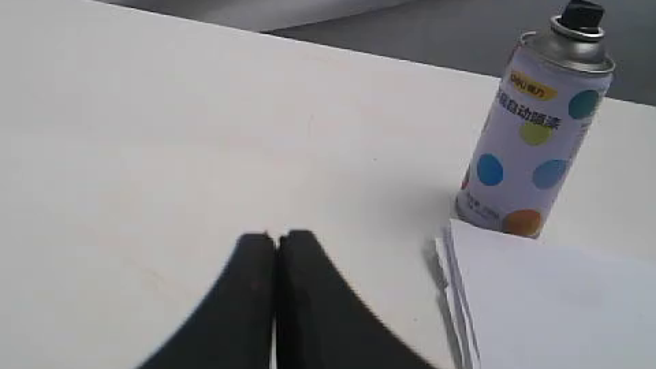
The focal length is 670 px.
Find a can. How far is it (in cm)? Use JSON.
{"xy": [556, 77], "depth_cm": 39.9}
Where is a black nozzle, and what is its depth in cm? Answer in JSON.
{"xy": [581, 15], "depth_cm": 39.4}
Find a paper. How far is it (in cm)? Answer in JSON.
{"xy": [588, 343], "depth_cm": 35.8}
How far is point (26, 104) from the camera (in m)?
0.483
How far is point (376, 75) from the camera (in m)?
0.605
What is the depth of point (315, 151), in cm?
48.8
